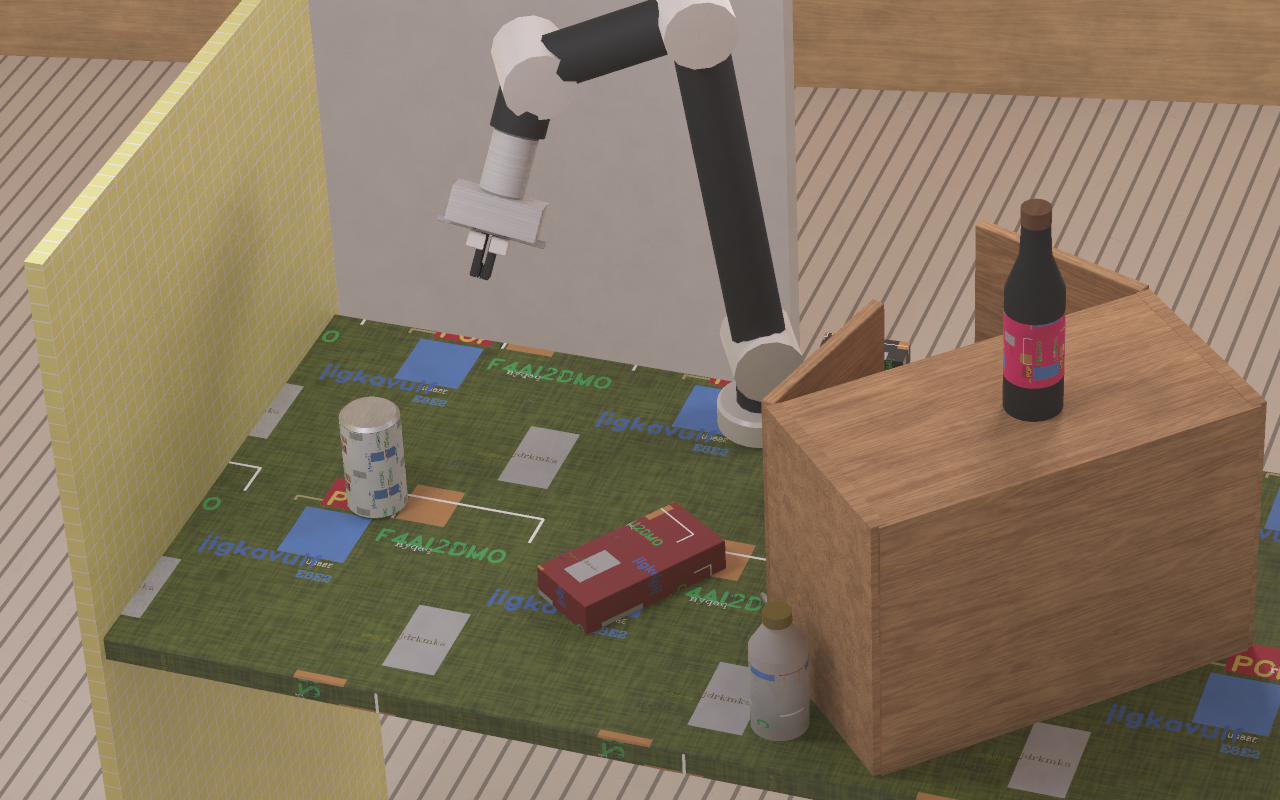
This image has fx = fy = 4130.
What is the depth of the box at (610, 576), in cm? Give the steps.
True size ≈ 18.9 cm
Opposite edges: (553, 604), (710, 529)
Size in pixels = sqrt((710 - 553)^2 + (604 - 529)^2) = 174 px
Distance from the camera = focal length * true size / size in pixels = 4130 * 18.9 / 174 = 448.6 cm
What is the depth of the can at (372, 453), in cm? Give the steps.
True size ≈ 13.4 cm
Opposite edges: (367, 397), (379, 518)
Size in pixels = sqrt((379 - 367)^2 + (518 - 397)^2) = 122 px
Distance from the camera = focal length * true size / size in pixels = 4130 * 13.4 / 122 = 453.6 cm
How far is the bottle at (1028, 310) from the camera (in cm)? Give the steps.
True size ≈ 5.9 cm
Opposite edges: (1004, 310), (1065, 310)
Size in pixels = 1065 - 1004 = 61 px
Distance from the camera = focal length * true size / size in pixels = 4130 * 5.9 / 61 = 399.5 cm
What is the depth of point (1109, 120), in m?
6.611
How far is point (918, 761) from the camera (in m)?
4.108
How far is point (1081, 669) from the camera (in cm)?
414.0
